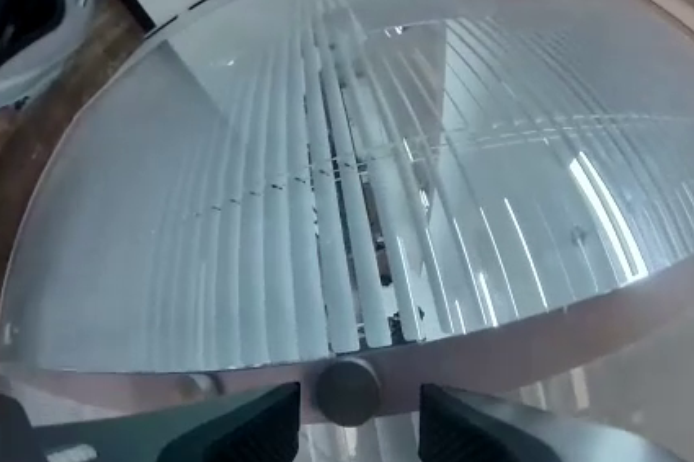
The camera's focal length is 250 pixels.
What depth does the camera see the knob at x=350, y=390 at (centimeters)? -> ~10.2 cm.
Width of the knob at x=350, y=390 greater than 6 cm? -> No.
